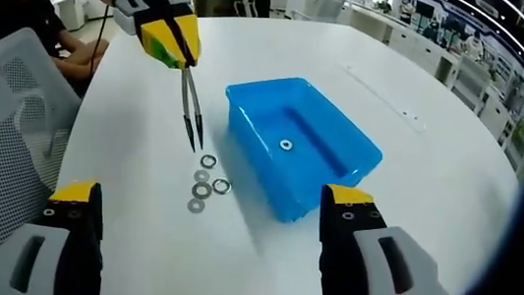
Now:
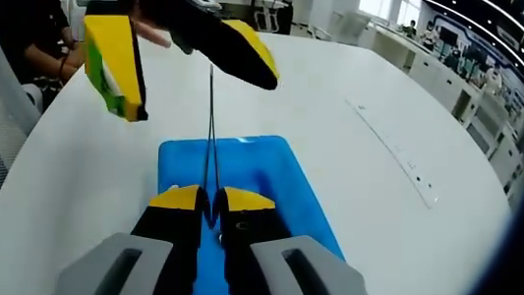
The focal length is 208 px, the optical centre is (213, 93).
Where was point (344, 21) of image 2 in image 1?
[320, 2]
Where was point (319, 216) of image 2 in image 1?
[342, 118]
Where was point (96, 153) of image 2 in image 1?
[157, 115]
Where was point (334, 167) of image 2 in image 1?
[338, 105]
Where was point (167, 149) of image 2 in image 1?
[232, 91]
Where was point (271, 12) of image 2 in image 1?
[250, 0]
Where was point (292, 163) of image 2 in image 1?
[314, 92]
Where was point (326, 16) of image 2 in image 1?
out of view
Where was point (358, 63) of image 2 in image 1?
[339, 37]
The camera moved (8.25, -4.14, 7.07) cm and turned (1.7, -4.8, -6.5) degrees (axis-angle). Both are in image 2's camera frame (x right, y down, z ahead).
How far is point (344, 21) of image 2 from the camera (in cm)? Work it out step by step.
Same point in image 1: (320, 2)
Lens distortion: too large to triangulate
Depth by eye ~ 186.8 cm
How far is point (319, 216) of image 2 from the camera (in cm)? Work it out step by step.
Same point in image 1: (342, 118)
Lens distortion: too large to triangulate
Depth by eye ~ 12.4 cm
